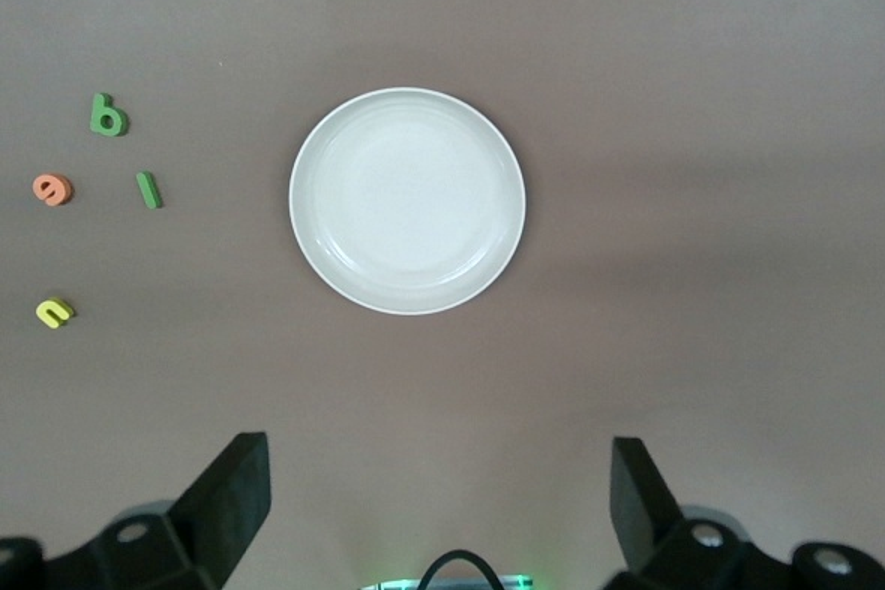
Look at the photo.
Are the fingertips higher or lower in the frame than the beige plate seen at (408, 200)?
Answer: Lower
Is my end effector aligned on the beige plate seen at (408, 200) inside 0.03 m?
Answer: No
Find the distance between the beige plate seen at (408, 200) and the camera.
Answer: 0.510 m
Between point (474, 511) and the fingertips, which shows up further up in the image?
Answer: The fingertips
